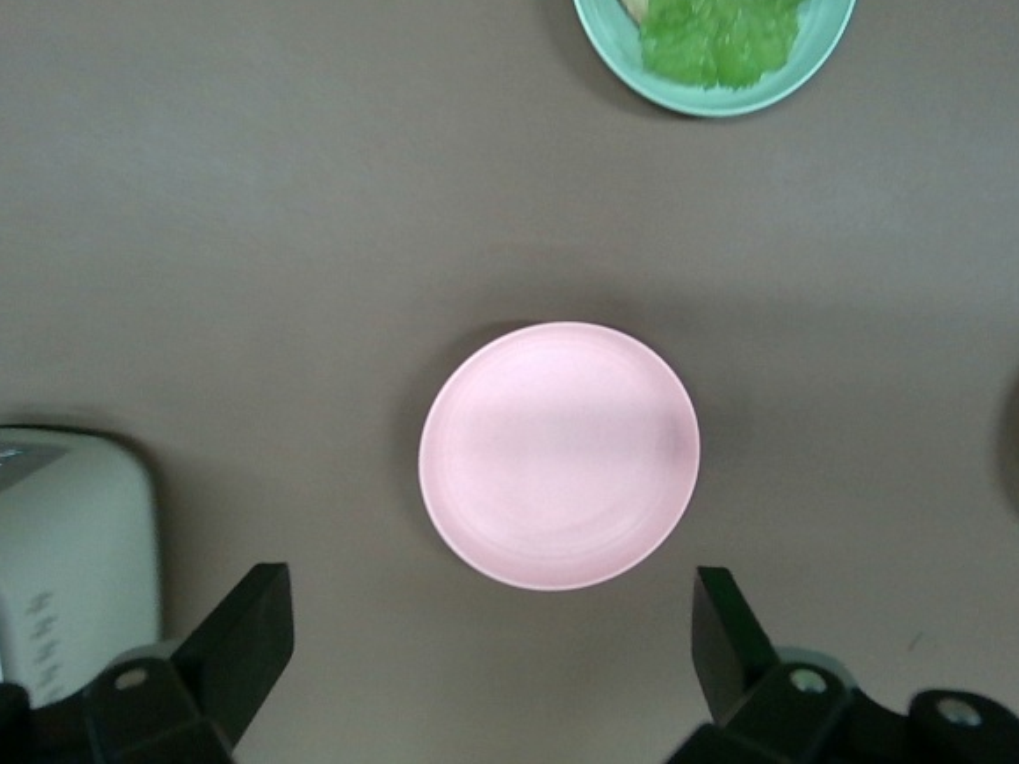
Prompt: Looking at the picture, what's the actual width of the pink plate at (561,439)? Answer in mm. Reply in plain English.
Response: Edge to edge, the pink plate at (561,439) spans 196 mm.

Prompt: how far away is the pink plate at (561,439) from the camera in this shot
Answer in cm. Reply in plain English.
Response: In this image, the depth of the pink plate at (561,439) is roughly 48.9 cm.

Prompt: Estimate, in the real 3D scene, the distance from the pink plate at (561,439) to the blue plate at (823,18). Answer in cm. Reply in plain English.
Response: The segment joining the pink plate at (561,439) and the blue plate at (823,18) has a length of 33.5 cm.

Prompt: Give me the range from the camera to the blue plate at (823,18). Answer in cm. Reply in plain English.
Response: The camera sees the blue plate at (823,18) at a depth of 44.7 cm.

